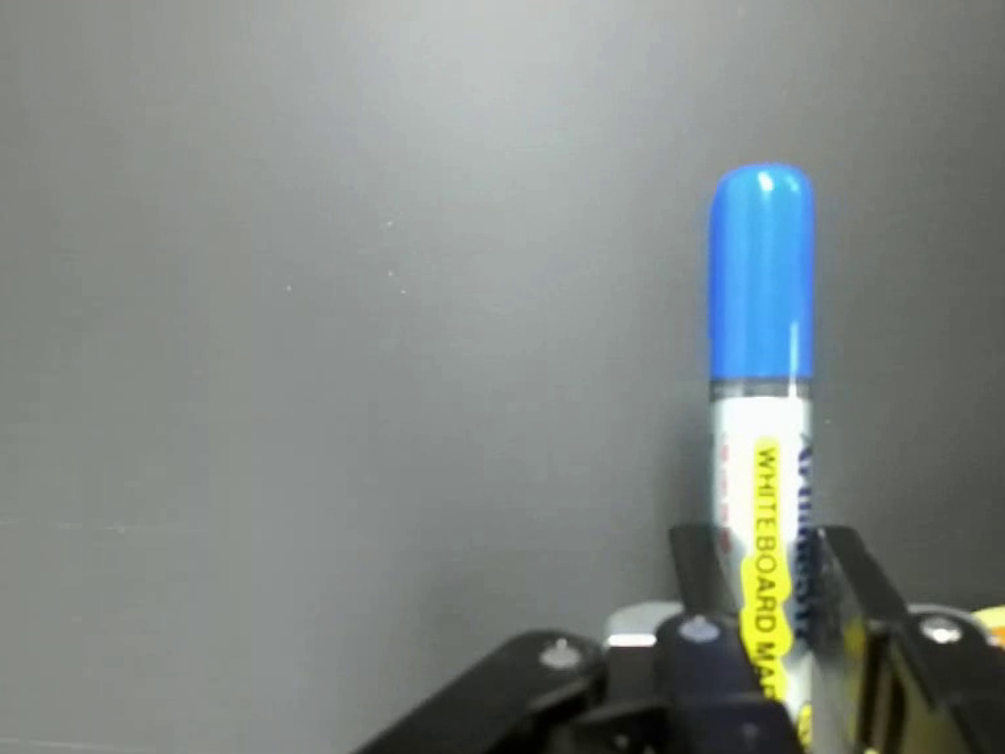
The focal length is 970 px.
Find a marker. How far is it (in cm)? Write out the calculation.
Location: (763, 203)
Edge pixels: (712, 454), (810, 454)
Size in pixels = 810 - 712 = 98 px
Actual size ≈ 1.7 cm
Distance = focal length × actual size / size in pixels = 970 × 1.7 / 98 = 16.8 cm
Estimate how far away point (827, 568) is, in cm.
15.9
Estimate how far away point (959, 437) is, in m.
0.278
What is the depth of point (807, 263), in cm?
17.1
